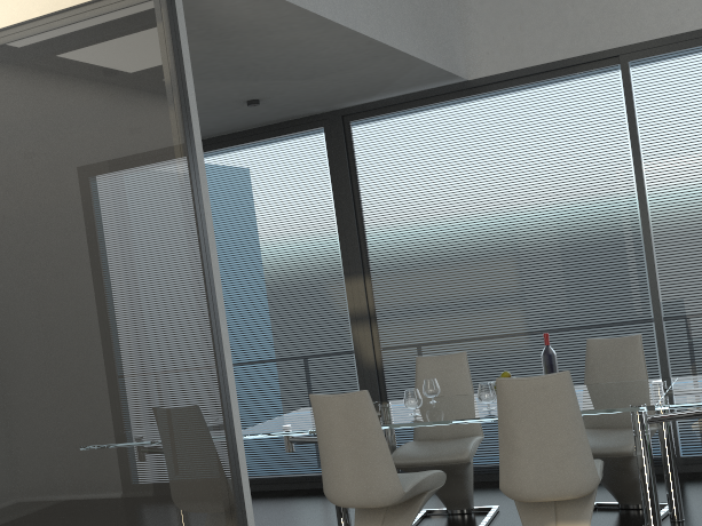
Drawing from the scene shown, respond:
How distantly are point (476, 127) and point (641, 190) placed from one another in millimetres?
1162

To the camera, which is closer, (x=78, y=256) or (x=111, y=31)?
(x=78, y=256)

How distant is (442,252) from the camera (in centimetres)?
697

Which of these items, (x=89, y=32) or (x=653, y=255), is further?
(x=653, y=255)

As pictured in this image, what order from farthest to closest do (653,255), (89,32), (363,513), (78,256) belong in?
(653,255) → (363,513) → (89,32) → (78,256)

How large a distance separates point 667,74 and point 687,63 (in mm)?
134

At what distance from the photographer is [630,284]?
6.51 m

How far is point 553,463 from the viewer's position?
438cm

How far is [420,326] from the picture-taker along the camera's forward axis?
7078mm

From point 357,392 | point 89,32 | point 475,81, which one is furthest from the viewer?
point 475,81

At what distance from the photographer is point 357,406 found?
183 inches

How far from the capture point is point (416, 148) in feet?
23.1

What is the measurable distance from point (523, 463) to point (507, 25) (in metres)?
3.38

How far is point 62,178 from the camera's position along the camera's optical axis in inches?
123

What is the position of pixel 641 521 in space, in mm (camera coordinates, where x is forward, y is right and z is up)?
(5352, 1535, -1370)

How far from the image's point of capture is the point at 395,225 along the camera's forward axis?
23.4 ft

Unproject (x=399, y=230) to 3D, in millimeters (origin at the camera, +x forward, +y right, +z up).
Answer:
(7122, 335, 226)

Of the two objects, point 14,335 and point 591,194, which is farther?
point 591,194

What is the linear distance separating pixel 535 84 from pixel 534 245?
3.45 ft

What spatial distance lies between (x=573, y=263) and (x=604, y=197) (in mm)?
466

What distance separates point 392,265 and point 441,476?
237 cm

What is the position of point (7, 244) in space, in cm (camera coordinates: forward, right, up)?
(286, -98, 5)

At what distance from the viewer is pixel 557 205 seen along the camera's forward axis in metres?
6.68
